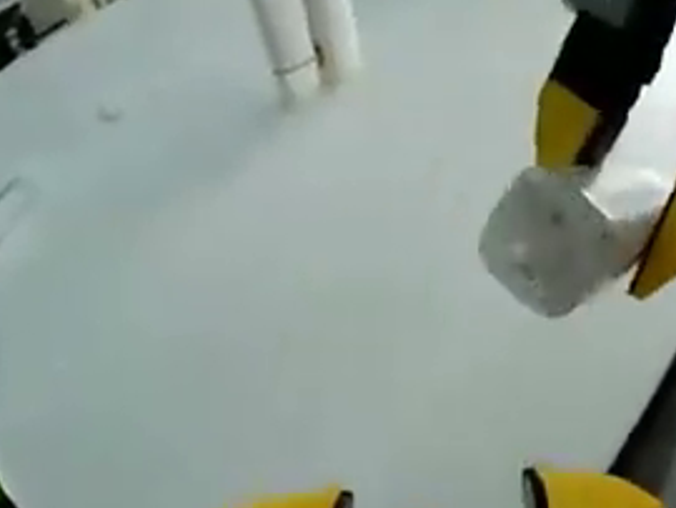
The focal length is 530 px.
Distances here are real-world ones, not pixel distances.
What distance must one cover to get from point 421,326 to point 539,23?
16.59 inches

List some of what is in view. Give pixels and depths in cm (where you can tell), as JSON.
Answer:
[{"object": "white tabletop", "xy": [176, 284], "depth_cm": 34.7}, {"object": "clear bottle", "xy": [559, 236]}]

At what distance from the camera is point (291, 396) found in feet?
0.89

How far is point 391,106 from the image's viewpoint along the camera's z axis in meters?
0.45

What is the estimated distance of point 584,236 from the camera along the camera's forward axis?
0.338ft

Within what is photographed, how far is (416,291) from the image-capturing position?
0.30m

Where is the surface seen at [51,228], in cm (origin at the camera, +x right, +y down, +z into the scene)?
(-26.1, -1.9, 43.1)

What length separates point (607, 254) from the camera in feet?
0.34

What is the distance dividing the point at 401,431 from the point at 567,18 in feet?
1.66

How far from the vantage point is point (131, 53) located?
2.318ft

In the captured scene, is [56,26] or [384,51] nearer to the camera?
[384,51]

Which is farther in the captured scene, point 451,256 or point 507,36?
point 507,36

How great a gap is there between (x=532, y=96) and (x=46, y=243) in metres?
0.44

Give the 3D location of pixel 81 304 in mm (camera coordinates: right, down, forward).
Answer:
(-188, 37, 355)

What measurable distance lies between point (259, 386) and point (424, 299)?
104 mm

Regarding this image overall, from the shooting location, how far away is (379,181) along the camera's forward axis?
37.7cm

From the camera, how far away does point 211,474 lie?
9.79 inches

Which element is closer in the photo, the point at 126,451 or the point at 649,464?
the point at 649,464
